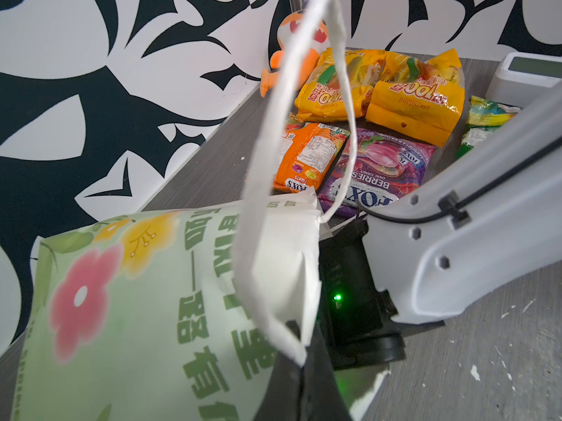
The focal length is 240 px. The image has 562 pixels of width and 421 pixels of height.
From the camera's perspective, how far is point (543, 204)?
7.9 centimetres

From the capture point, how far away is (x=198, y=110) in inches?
20.09

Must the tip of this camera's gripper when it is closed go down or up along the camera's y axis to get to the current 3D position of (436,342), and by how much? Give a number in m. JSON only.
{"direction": "down", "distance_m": 0.081}

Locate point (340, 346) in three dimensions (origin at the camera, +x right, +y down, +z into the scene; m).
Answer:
(0.042, 0.087, 0.161)

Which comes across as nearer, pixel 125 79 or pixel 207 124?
pixel 125 79

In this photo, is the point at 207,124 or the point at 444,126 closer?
the point at 444,126

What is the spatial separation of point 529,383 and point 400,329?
17.9cm

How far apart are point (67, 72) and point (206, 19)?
25.5 centimetres

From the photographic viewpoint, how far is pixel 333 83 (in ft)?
1.403

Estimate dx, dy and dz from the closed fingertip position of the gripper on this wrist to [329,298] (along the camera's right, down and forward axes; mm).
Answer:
(30, 14, 80)

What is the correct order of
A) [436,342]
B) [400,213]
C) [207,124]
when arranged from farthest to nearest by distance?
[207,124], [436,342], [400,213]

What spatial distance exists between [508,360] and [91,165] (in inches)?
23.12

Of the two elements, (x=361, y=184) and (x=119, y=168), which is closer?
(x=361, y=184)

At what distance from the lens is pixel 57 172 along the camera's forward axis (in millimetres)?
371

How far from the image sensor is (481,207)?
0.095m

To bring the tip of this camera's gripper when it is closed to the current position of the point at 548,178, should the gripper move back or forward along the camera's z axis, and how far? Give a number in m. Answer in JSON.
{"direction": "back", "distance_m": 0.019}

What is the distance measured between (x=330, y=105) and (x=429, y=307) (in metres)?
0.355

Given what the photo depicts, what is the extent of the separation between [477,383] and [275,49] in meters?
0.719

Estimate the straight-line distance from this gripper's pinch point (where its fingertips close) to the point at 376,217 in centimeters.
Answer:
8.6

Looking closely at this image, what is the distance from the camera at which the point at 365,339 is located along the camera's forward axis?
153 mm

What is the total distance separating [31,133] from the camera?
33.8cm

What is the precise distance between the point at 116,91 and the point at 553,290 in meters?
0.627

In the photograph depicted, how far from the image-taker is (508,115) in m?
0.299

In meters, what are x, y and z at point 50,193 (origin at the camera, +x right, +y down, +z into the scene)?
(-0.336, -0.024, 0.373)

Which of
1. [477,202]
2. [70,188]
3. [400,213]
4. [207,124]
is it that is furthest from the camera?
[207,124]

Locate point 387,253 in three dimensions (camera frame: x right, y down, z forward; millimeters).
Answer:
(64, 24, 136)

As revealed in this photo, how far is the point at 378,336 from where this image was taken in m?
0.150
